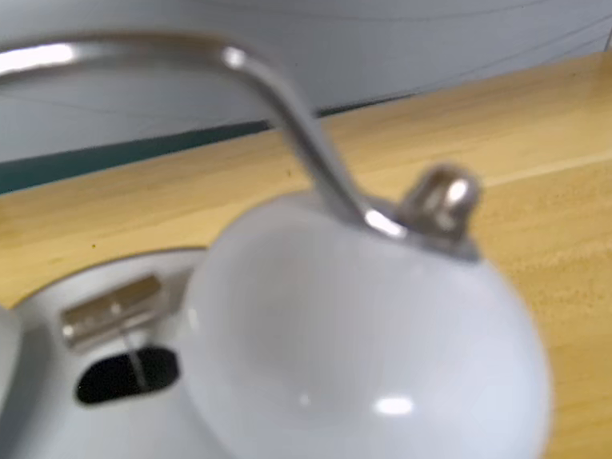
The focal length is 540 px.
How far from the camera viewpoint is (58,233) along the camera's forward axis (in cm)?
21.1

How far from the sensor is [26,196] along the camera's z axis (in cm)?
22.7

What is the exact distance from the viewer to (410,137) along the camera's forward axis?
235 millimetres

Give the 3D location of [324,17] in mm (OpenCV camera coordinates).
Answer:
(10, -165, 495)

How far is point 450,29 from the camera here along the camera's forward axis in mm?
524

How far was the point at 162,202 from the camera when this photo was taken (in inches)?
8.64

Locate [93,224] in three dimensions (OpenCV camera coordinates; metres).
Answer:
(-0.089, -0.003, 0.215)

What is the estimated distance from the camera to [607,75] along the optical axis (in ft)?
0.830

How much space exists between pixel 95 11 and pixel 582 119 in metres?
0.379

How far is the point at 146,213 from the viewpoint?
0.709 feet

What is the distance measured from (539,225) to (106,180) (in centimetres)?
16.9

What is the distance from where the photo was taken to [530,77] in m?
0.259

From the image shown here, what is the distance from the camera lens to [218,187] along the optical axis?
224mm

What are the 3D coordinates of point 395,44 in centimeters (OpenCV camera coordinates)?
(7.1, -14.9, 52.4)
